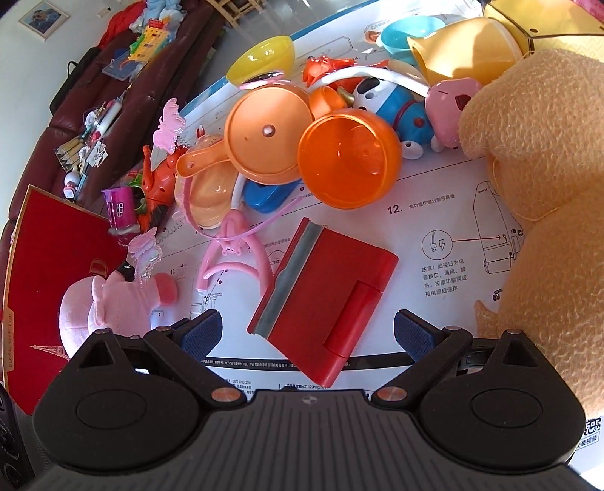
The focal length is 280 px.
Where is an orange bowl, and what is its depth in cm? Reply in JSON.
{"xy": [349, 159], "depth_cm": 19.0}
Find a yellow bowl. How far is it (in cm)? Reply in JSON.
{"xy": [262, 59], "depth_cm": 32.5}
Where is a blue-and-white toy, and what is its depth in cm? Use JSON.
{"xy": [400, 110], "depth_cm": 18.4}
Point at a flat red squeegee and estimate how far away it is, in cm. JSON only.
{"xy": [325, 291], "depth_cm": 19.4}
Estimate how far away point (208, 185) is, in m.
0.260
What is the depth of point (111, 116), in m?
1.240
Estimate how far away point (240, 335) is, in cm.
23.9
